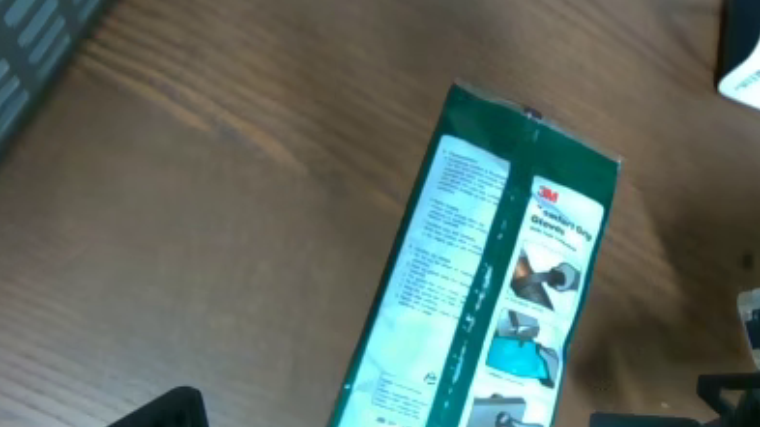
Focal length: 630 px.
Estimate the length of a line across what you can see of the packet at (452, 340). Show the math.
True size ≈ 13.1 cm
Opposite edges: (371, 313), (562, 377)
Size in the image = sqrt((562 - 371)^2 + (377 - 313)^2) = 201 px
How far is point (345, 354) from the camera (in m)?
0.380
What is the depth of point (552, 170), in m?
0.447
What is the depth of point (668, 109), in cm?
49.8
